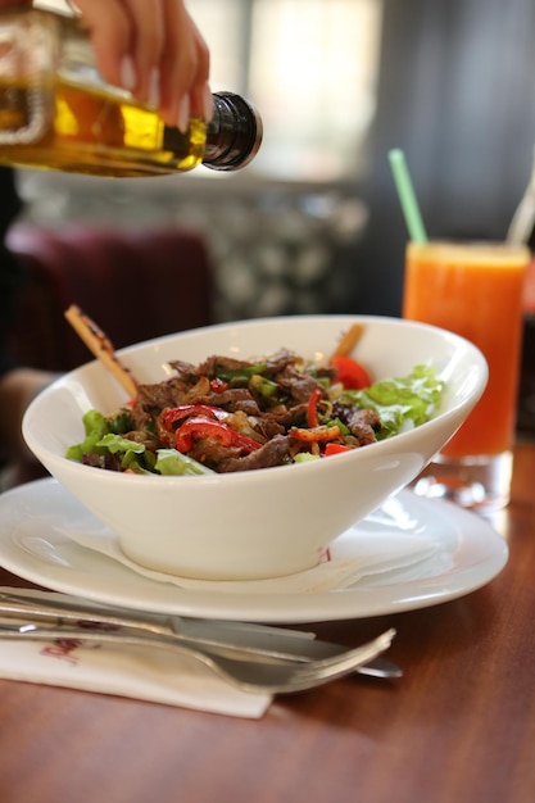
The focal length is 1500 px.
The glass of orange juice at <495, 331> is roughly 7.0 centimetres across.
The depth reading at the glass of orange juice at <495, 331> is 85.3 centimetres.
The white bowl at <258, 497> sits 61.0 centimetres from the camera.
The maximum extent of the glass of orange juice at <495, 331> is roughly 15.2 centimetres.
